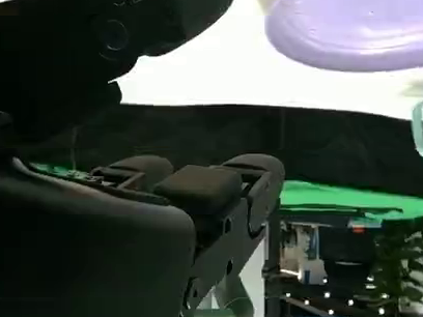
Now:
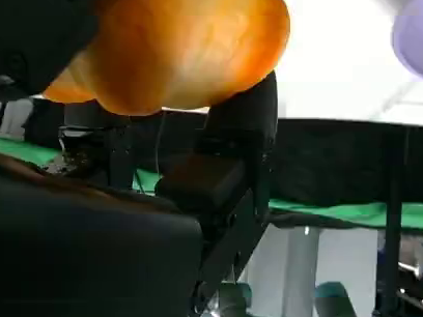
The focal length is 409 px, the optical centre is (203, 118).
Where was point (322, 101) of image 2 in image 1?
[221, 83]
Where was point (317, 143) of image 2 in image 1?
[214, 133]
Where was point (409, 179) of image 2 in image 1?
[284, 159]
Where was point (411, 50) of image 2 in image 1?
[273, 35]
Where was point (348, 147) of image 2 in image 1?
[238, 135]
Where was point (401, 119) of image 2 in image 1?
[275, 99]
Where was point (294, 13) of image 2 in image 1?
hidden
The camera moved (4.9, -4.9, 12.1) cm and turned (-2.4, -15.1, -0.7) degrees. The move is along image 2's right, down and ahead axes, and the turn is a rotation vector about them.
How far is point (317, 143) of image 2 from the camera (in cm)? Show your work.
Match in image 1: (214, 133)
Lens distortion: small
Corrected for the turn = (214, 133) rotated by (2.4, 15.1, 0.7) degrees = (325, 117)
Parallax in y = 117 - 143 = -26 px
Pixels from centre = 117 - 118 = -1 px
Depth = (focal length * move down - pixels from centre * move ahead) / parallax = (409 * (-4.9) - (-1) * 12.1) / (-26) = (-2004.1 - (-12.1)) / (-26) = -1992 / (-26) = 76.6 cm
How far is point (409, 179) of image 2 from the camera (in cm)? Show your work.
Match in image 1: (284, 159)
Lens distortion: small
Corrected for the turn = (284, 159) rotated by (2.4, 15.1, 0.7) degrees = (404, 146)
Parallax in y = 146 - 179 = -33 px
Pixels from centre = 146 - 118 = 28 px
Depth = (focal length * move down - pixels from centre * move ahead) / parallax = (409 * (-4.9) - 28 * 12.1) / (-33) = (-2004.1 - 338.8) / (-33) = -2342.9 / (-33) = 71.0 cm
